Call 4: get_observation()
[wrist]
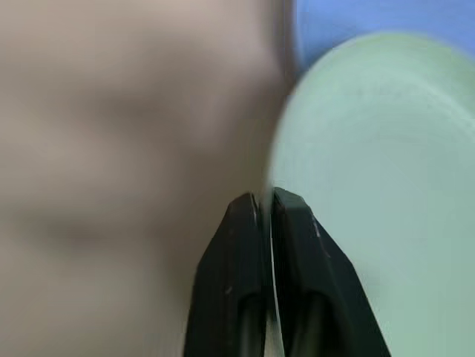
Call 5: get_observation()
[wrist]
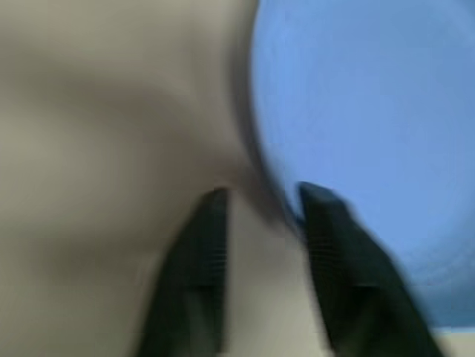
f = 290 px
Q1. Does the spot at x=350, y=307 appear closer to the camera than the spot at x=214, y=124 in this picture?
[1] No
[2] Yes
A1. 2

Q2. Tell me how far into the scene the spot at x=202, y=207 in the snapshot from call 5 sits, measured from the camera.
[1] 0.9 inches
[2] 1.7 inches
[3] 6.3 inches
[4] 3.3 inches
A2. 4

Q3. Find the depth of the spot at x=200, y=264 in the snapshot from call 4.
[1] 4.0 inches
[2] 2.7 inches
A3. 2

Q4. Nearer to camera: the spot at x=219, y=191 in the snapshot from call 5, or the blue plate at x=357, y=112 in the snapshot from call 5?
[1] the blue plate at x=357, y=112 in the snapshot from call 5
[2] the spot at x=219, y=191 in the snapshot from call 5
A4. 2

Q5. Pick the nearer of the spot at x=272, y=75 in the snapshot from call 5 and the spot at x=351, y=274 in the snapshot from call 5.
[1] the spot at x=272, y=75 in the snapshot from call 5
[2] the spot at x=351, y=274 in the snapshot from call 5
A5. 2

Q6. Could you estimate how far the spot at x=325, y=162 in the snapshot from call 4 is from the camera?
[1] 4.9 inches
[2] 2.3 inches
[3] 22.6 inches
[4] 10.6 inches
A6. 1

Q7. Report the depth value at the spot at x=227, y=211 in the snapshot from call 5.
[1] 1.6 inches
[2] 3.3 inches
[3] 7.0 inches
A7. 2

